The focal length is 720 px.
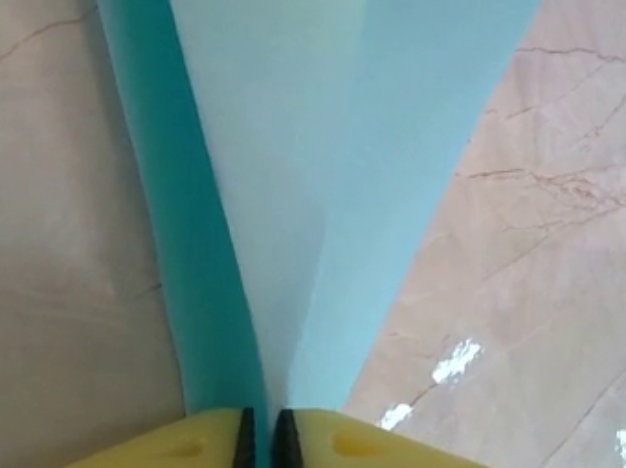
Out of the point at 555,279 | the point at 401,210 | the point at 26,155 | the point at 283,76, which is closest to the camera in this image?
the point at 26,155

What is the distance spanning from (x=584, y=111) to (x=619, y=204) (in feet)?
0.10

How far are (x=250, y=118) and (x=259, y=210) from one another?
12mm

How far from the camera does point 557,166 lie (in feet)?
0.49

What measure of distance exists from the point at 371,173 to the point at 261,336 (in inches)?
1.20

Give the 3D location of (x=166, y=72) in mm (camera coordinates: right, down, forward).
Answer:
(-17, -19, 81)

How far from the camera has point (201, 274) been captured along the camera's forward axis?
89 mm

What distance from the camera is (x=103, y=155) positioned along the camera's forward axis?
79 millimetres

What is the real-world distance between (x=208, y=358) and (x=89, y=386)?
0.051 feet

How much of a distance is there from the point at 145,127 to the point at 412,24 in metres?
0.05

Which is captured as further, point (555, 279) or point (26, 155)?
point (555, 279)

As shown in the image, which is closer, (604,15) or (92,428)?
(92,428)

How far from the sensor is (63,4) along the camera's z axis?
0.07 metres

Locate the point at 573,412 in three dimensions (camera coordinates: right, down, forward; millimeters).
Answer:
(57, 39, 168)

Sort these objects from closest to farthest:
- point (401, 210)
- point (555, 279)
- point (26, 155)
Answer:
point (26, 155) → point (401, 210) → point (555, 279)

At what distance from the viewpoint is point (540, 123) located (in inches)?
5.62

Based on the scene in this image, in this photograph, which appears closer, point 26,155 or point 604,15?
point 26,155

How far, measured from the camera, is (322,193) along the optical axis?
0.338 ft

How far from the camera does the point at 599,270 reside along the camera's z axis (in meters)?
0.17

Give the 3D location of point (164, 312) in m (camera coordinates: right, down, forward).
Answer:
(-0.018, 0.010, 0.088)

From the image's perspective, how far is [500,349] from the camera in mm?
143

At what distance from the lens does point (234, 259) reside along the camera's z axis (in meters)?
0.09
